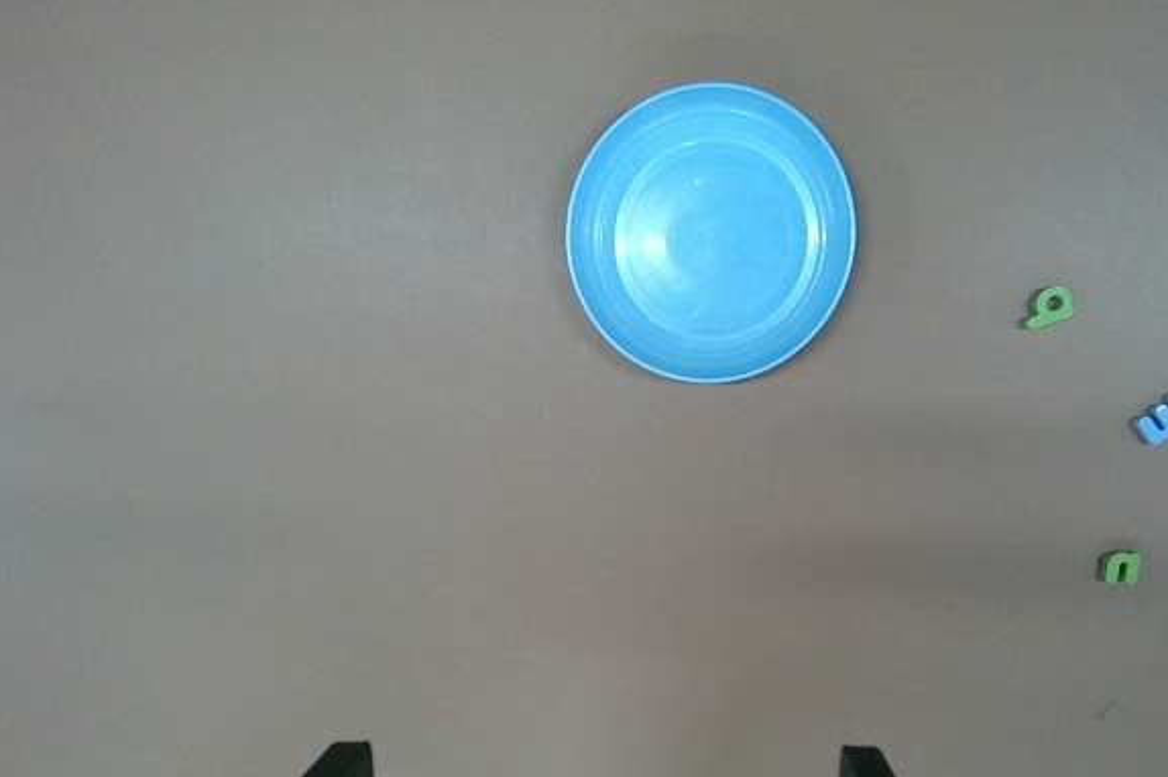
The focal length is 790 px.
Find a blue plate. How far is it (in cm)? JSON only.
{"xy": [711, 210], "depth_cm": 55.7}
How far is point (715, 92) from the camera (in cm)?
52.4
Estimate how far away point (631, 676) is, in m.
0.638
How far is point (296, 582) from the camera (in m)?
0.641
